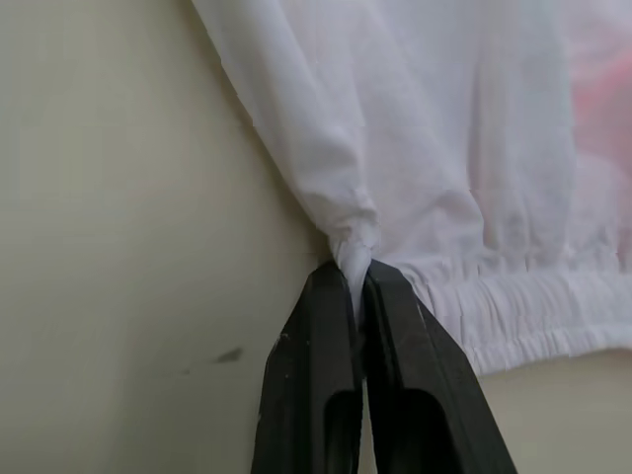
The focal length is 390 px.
What's the front-to-back distance from the point at (417, 356) to the point at (372, 211), relative to the camera, in centimetres? Number only. -> 2.4
How far is the point at (229, 214) from where the picture was taken, in centimetres? Number only. -> 9.1
Compute the norm of the vector from the point at (229, 214) to the point at (489, 362). Give it in centimetres. Number only. -> 7.3
Under 6 cm from the camera, the point at (477, 305)? (Y/N) -> N
What's the camera depth reading for the point at (489, 362), in centimetres? Number only. -> 9.7
